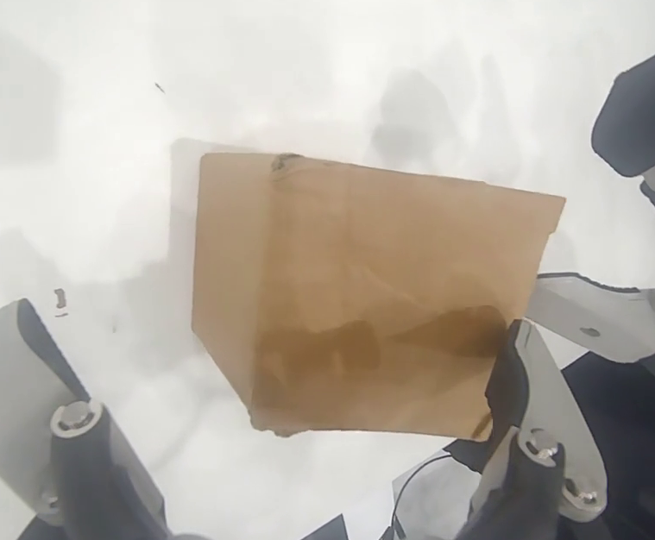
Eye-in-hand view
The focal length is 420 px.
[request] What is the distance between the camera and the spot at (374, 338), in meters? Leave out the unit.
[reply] 0.116
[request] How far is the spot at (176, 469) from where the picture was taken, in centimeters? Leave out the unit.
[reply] 20.0
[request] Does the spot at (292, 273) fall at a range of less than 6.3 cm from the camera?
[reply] no
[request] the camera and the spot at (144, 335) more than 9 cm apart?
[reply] yes
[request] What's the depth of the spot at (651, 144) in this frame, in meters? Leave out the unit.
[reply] 0.184
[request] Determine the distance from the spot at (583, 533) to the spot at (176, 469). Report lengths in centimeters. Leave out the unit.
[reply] 18.6
